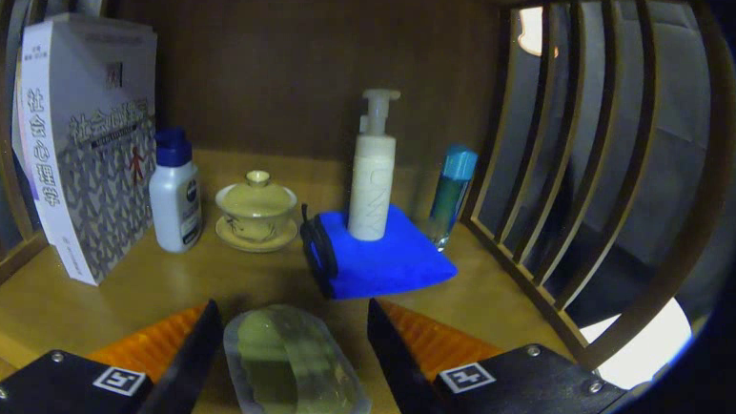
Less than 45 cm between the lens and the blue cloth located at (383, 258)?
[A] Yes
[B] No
A
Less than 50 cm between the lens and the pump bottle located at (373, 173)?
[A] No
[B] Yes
B
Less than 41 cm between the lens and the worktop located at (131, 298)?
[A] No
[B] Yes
B
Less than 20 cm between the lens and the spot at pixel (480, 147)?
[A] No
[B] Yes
A
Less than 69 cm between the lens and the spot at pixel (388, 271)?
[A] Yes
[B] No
A
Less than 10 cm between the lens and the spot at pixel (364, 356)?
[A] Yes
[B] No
B
